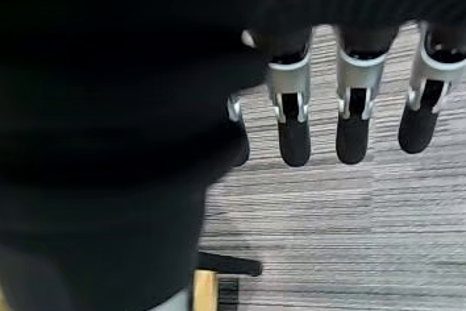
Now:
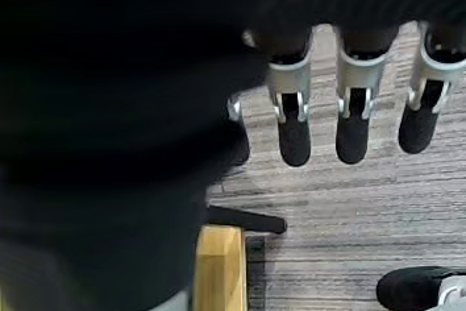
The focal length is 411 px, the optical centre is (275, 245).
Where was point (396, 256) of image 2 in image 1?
[369, 305]
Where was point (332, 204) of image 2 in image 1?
[307, 250]
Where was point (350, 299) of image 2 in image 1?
out of view
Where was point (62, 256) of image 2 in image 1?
on the gripper
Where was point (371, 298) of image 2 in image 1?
out of view
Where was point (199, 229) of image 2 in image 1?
on the gripper
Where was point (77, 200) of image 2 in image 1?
on the gripper
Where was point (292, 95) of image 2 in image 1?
on the gripper
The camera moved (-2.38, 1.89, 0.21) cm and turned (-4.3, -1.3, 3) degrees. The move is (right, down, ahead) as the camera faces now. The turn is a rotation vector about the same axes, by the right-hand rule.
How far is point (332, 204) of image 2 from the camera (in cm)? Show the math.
In image 1: (307, 250)
Lens distortion: small
Corrected for the turn = (307, 250) rotated by (4.3, 1.3, -3) degrees = (316, 217)
Parallax in x = 316 − 332 = -16 px
Pixels from centre = 316 − 275 = 41 px
Depth = (focal length × move right − pixels from centre × move ahead) ÷ parallax = (411 × (-2.38) − 41 × 0.21) ÷ (-16) = (-978.18 − 8.61) ÷ (-16) = -986.79 ÷ (-16) = 61.7 cm
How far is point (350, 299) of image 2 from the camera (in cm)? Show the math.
In image 1: out of view, so can't triangulate
Estimated depth ≈ 61.3 cm
